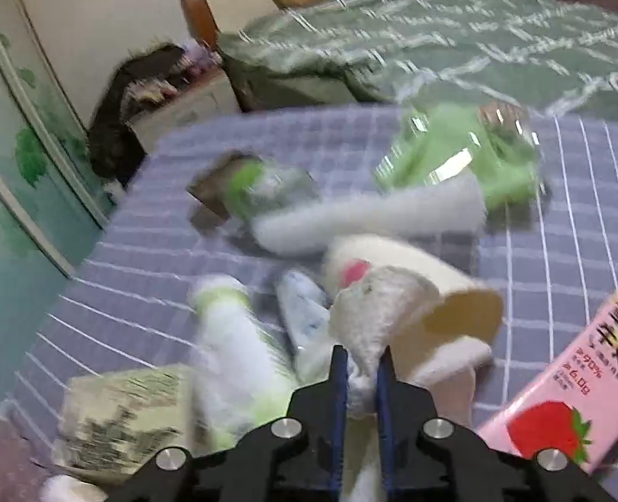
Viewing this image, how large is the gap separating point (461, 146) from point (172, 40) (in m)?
2.226

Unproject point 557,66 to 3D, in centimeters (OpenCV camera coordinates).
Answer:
(63.4, -50.6, 71.9)

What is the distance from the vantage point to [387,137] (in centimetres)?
34.4

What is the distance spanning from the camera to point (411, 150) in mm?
293

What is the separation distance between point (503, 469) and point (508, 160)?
0.263m

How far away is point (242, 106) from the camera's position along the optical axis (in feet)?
6.239

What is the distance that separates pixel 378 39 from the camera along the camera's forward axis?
1.198 metres

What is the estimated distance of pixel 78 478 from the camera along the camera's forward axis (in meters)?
0.176

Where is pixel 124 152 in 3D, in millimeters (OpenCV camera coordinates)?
(-1022, -535, 1782)

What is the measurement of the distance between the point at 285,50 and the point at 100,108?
1.133 metres

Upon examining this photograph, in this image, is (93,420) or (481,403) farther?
(93,420)

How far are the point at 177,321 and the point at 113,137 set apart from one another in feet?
6.133

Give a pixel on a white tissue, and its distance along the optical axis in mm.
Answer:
[363,330], 115 mm

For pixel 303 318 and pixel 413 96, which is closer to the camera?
pixel 303 318

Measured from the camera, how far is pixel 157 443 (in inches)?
6.89

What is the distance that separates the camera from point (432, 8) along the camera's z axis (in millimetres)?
1449

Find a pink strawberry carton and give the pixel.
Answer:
[584, 396]

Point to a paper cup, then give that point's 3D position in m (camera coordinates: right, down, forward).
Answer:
(459,314), at (0.068, 0.029, 0.154)

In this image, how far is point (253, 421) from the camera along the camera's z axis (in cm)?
14.4

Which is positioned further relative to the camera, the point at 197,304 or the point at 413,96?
the point at 413,96
